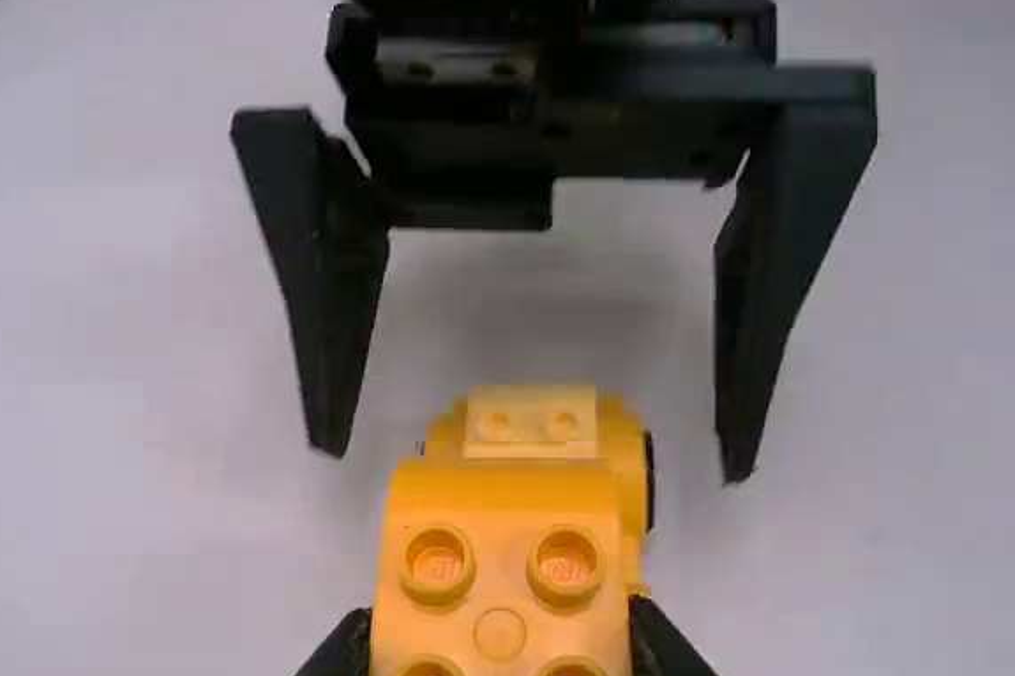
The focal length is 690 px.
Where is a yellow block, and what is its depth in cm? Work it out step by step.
Position in the image: (514, 526)
Edges: (377, 596), (626, 599)
Span in pixels = √((626 − 377)² + (599 − 596)²) = 249 px
True span ≈ 3.1 cm
Distance = focal length × true span / span in pixels = 690 × 3.1 / 249 = 8.6 cm
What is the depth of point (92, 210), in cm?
30.2
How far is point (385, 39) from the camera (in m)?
0.147
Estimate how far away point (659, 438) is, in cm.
20.5
